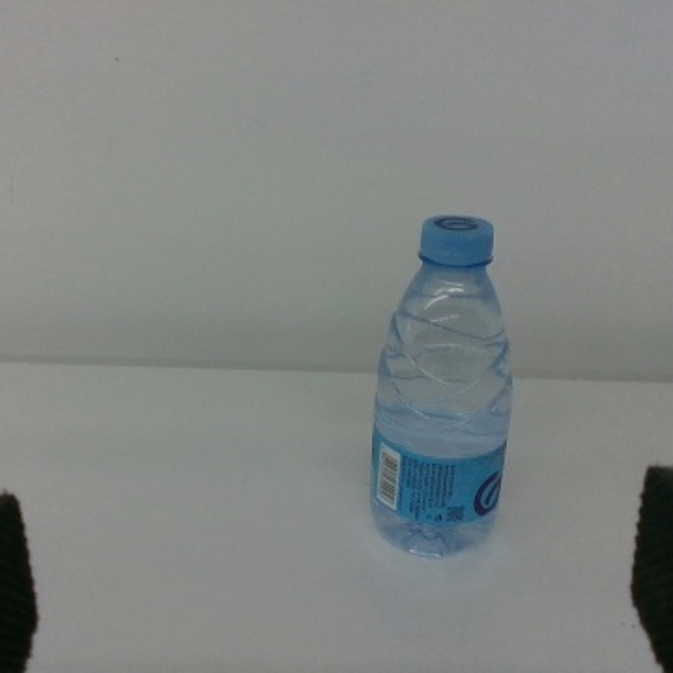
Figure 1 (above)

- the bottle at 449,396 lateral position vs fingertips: right by 58 millimetres
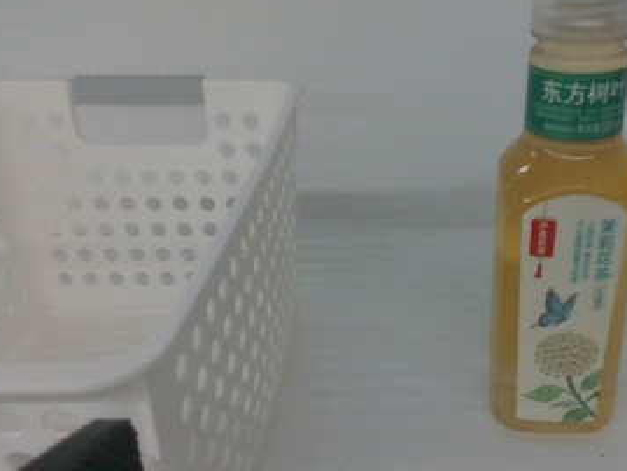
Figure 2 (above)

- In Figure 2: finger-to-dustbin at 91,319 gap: 408 millimetres
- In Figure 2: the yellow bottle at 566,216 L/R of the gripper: right
